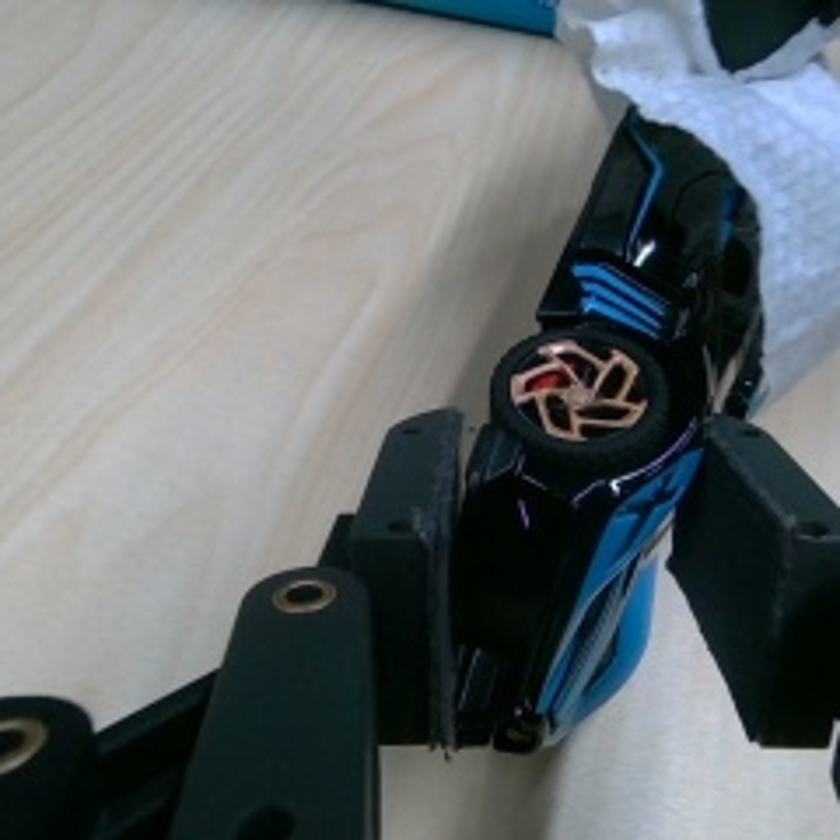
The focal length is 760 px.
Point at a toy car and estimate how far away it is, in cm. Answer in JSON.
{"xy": [642, 358], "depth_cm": 9.0}
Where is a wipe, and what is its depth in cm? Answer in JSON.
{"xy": [806, 145], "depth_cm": 12.9}
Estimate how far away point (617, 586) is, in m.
0.087
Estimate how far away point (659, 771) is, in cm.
13.1
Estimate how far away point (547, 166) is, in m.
0.235
